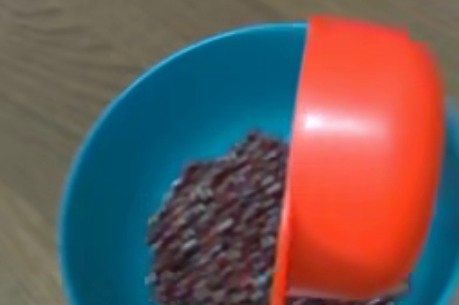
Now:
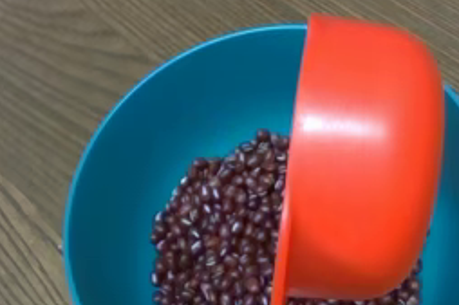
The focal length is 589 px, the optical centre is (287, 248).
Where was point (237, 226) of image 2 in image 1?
[230, 223]
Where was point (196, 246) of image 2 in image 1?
[190, 244]
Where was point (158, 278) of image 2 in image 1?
[155, 277]
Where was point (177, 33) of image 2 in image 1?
[172, 42]
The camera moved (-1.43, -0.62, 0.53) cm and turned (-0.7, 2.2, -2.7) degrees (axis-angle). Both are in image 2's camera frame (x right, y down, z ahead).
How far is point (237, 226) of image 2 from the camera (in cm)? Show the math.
In image 1: (230, 223)
Lens distortion: small
With the camera's turn undone = (230, 223) rotated by (0.7, -2.2, 2.7) degrees = (208, 212)
Parallax in x = 208 - 237 = -29 px
Pixels from centre = 208 - 287 = -79 px
Depth = (focal length × move right - pixels from centre × move ahead) / parallax = (589 × (-1.43) - (-79) × 0.53) / (-29) = (-842.27 - (-41.87)) / (-29) = -800.4 / (-29) = 27.6 cm
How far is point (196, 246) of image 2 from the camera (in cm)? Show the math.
In image 1: (190, 244)
Lens distortion: small
With the camera's turn undone = (190, 244) rotated by (0.7, -2.2, 2.7) degrees = (167, 232)
Parallax in x = 167 - 196 = -29 px
Pixels from centre = 167 - 287 = -120 px
Depth = (focal length × move right - pixels from centre × move ahead) / parallax = (589 × (-1.43) - (-120) × 0.53) / (-29) = (-842.27 - (-63.6)) / (-29) = -778.67 / (-29) = 26.9 cm
